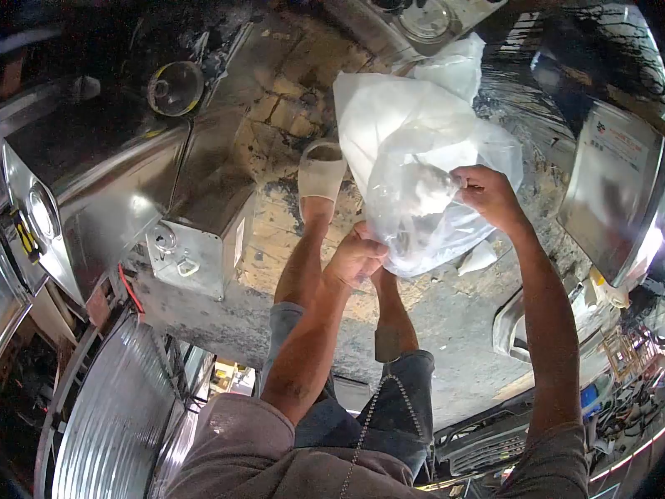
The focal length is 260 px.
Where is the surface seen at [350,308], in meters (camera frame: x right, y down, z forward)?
(0.079, 0.255, 1.090)

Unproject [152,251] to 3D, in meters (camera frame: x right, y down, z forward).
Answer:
(-0.481, 0.006, 0.563)

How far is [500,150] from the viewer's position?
0.41m

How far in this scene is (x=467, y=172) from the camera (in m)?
0.39

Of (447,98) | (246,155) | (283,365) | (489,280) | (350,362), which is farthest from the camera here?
(350,362)

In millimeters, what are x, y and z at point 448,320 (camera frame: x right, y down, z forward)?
(566, 347, 1128)

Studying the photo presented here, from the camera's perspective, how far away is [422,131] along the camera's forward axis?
0.36 metres

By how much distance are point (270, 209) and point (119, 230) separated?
29.13 inches

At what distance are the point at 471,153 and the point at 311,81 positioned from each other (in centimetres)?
42.7

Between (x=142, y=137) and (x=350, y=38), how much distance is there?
52.4 centimetres

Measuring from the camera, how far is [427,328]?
1.18 metres

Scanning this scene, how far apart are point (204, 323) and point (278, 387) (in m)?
1.12

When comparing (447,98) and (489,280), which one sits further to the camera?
(489,280)

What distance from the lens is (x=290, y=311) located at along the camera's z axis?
1.596 feet

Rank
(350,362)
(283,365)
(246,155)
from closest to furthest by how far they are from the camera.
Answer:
(283,365) < (246,155) < (350,362)

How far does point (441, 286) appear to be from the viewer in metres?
0.98

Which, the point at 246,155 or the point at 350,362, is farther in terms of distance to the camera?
the point at 350,362

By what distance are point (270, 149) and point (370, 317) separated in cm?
80.9

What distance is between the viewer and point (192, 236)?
20.98 inches

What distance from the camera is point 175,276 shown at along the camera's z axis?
2.013ft

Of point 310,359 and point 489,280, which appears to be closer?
point 310,359

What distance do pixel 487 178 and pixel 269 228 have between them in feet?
2.24

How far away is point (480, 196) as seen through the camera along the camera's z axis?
364mm
